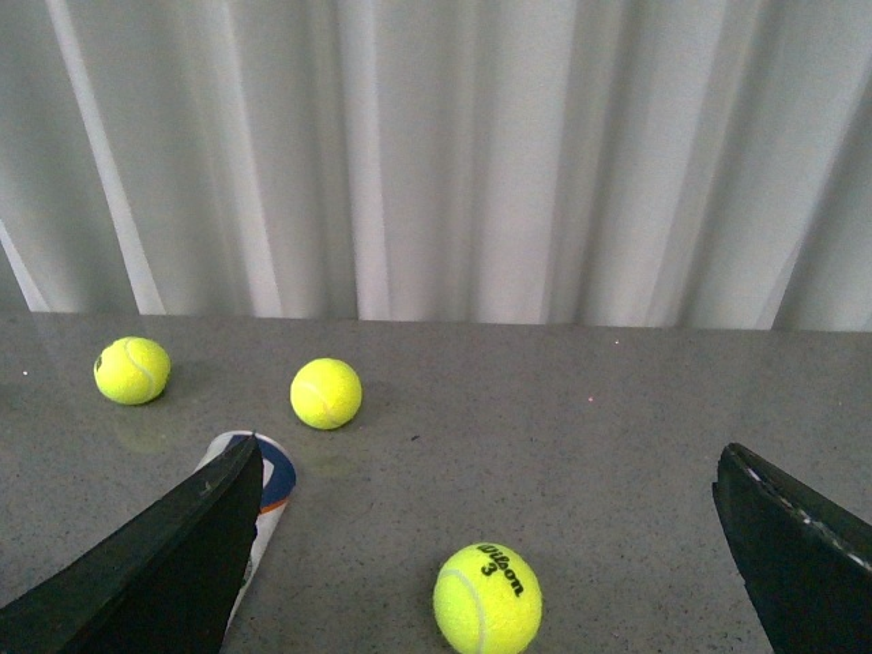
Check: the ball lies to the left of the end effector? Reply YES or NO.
NO.
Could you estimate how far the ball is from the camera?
32.1 centimetres.
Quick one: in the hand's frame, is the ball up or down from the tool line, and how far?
22.7 centimetres down.
